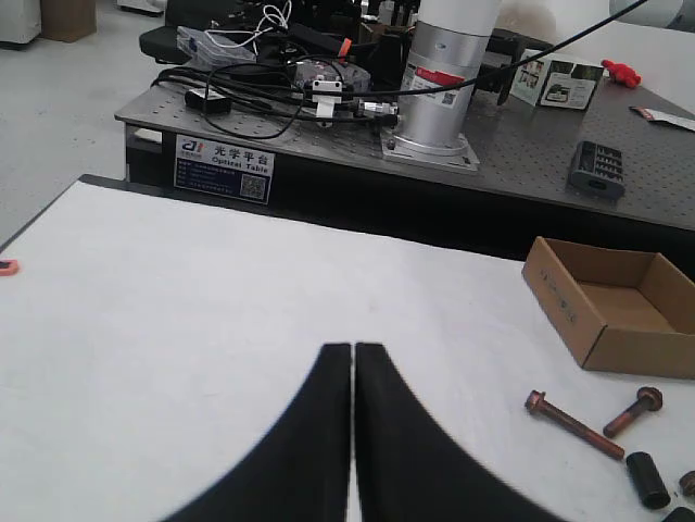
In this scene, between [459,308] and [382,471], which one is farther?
[459,308]

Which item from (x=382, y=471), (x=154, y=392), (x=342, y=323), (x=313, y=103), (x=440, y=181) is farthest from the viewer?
(x=313, y=103)

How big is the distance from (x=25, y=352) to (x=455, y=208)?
0.30 m

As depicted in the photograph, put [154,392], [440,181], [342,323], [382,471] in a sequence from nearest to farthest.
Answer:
[382,471] → [154,392] → [342,323] → [440,181]

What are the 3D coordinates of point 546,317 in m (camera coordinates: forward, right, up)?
(0.343, 0.126, -0.050)

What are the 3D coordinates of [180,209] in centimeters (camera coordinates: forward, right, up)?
(35.9, -11.2, 1.9)

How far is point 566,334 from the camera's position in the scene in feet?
1.09

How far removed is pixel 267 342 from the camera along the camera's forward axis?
0.30m

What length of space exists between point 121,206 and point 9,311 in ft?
0.30

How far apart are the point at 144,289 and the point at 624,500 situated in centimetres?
27.8

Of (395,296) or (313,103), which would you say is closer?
(395,296)

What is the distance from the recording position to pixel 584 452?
283 mm

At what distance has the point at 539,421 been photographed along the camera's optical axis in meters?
0.29

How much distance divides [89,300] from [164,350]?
0.179ft

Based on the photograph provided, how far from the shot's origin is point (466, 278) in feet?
1.16

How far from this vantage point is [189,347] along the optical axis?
11.48 inches

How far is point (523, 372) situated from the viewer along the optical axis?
0.31m

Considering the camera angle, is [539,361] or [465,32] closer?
[539,361]

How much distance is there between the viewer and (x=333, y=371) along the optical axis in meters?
0.10

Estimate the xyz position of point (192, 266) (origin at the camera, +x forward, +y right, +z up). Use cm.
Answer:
(32.8, -9.5, -1.8)

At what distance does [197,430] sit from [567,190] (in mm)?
346

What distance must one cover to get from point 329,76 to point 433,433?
0.46 meters

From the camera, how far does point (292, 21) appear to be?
0.59m
